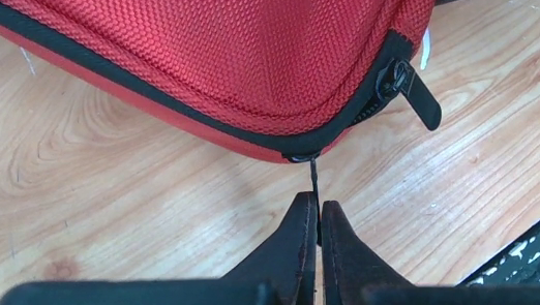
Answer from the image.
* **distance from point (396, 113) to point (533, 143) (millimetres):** 73
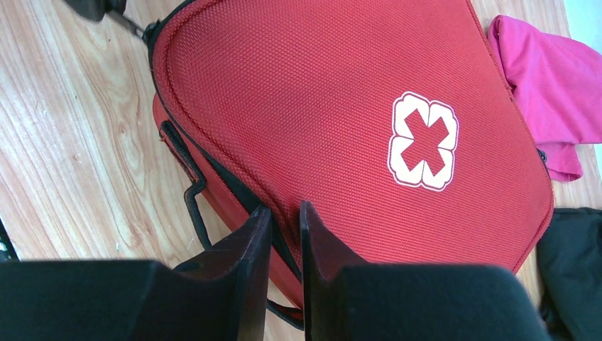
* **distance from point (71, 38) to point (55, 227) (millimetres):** 117
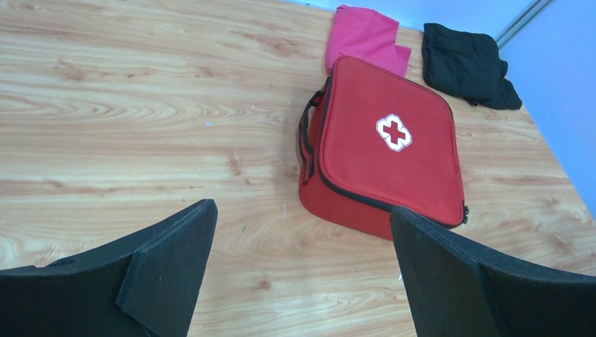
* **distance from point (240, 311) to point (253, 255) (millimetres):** 66
